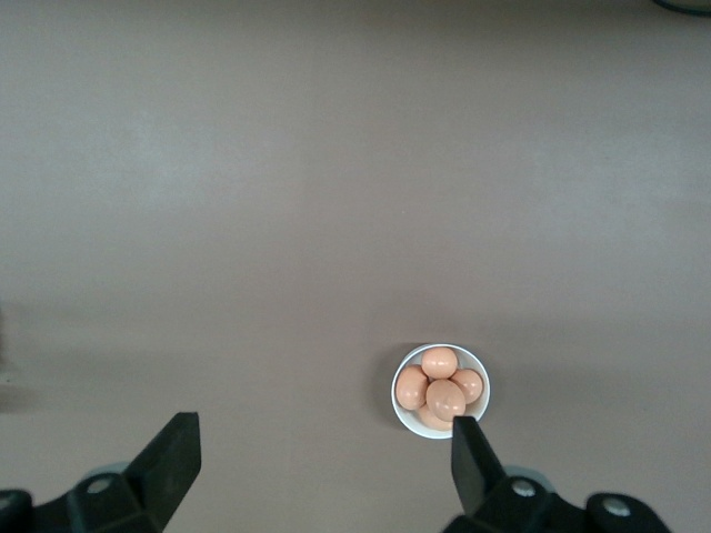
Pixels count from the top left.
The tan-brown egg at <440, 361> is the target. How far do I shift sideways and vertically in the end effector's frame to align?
Right by 11.1 centimeters / down by 9.0 centimeters.

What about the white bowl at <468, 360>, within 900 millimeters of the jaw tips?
Yes.

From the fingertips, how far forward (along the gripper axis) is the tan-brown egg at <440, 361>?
33.5 centimeters.

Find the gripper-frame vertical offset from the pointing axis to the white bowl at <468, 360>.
Down by 9.6 centimeters.

